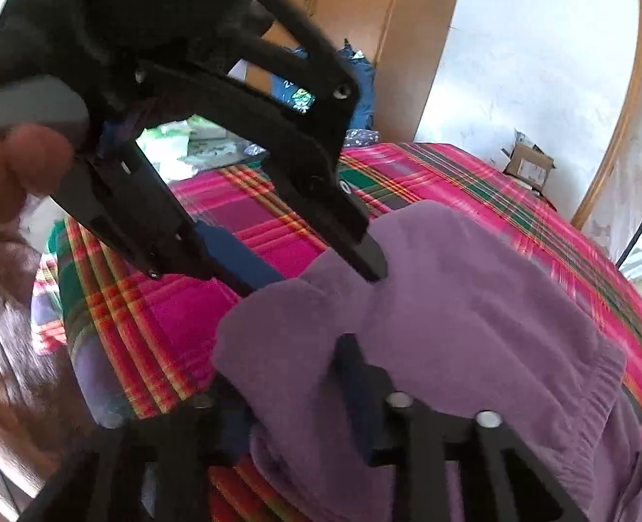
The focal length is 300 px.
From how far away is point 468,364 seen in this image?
0.386 feet

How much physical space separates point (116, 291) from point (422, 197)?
29.1 centimetres

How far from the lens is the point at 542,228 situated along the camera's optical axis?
1.239 feet

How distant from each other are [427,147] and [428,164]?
11.3 centimetres

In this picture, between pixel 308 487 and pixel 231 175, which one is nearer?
pixel 308 487

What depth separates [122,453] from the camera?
0.153ft

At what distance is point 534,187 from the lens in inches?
41.13

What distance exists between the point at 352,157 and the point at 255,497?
0.346 metres

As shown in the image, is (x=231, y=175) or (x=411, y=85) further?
(x=411, y=85)

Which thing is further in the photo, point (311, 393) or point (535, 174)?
point (535, 174)

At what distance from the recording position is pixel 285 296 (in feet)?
0.362

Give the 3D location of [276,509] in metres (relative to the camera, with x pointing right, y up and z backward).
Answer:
(-0.013, -0.084, -0.076)

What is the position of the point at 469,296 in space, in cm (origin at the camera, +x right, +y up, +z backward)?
(8.0, -1.9, -14.8)

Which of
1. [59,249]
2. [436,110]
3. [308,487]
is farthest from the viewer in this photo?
[436,110]

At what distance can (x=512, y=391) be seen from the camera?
10.9 centimetres

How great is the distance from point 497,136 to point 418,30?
617mm

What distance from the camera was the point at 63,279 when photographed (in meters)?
0.119

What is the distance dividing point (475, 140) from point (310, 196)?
150.8cm

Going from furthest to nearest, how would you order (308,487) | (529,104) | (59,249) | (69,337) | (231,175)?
(529,104) > (231,175) > (59,249) > (69,337) > (308,487)

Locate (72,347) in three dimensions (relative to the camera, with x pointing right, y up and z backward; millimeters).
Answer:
(-109, -38, -96)

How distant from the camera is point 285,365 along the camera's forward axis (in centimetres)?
9.4

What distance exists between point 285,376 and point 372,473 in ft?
0.147

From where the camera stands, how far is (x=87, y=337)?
0.333ft
